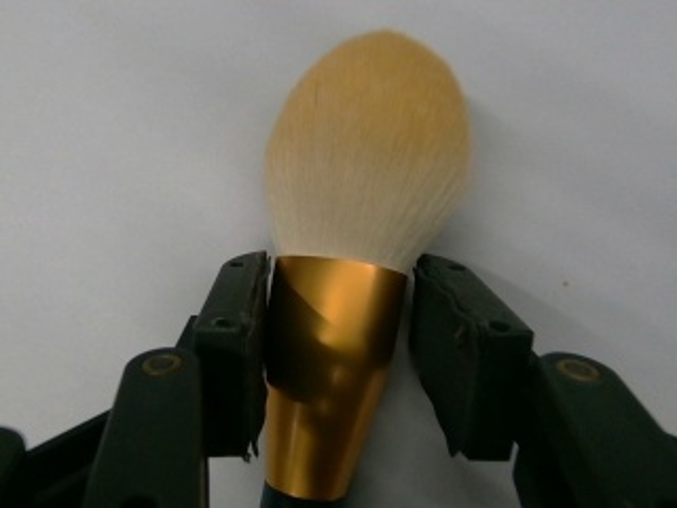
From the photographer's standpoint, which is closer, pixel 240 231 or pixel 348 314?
pixel 348 314

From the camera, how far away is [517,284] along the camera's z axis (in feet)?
0.38

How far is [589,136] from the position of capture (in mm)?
123

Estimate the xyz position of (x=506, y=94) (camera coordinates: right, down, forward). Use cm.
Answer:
(4.4, -4.2, 12.6)

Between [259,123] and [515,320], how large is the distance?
0.09 metres

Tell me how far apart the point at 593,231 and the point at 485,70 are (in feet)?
0.16

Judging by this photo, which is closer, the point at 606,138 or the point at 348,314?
the point at 348,314

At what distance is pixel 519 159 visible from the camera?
0.12 meters

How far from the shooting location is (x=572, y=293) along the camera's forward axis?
11.4 cm

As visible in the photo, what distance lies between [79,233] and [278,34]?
7.9cm

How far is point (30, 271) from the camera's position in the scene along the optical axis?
4.58 inches

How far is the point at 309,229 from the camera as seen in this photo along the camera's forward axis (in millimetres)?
77

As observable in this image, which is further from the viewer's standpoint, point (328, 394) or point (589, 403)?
point (328, 394)

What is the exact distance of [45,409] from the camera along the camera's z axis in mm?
109

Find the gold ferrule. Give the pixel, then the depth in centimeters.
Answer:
[328,358], 8.0 centimeters

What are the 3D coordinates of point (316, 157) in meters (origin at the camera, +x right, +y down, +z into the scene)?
(-0.004, -0.016, 0.075)

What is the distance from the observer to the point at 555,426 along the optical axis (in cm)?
5.9

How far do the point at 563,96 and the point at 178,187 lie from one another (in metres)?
0.10
